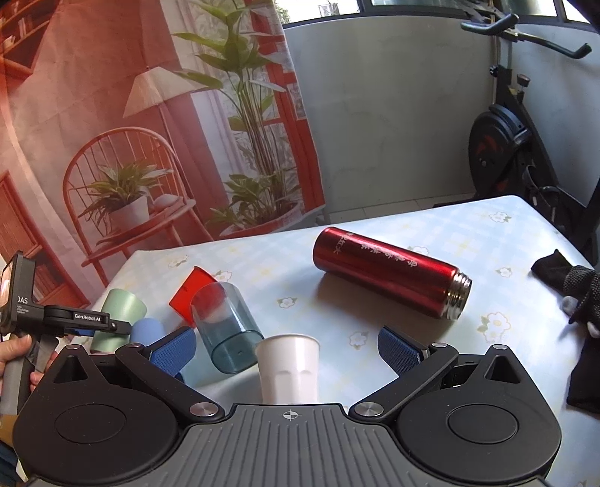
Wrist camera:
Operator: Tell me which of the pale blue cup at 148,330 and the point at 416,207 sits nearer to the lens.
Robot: The nearer one is the pale blue cup at 148,330.
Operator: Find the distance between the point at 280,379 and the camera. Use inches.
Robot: I'd say 8.8in.
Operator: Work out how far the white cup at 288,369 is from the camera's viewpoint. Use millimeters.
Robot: 227mm from the camera.
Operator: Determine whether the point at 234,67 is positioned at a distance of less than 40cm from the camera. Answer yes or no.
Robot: No.
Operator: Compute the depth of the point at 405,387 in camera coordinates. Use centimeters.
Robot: I'd estimate 6.5cm.
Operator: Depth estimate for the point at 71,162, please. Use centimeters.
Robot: Estimated at 61.7cm.
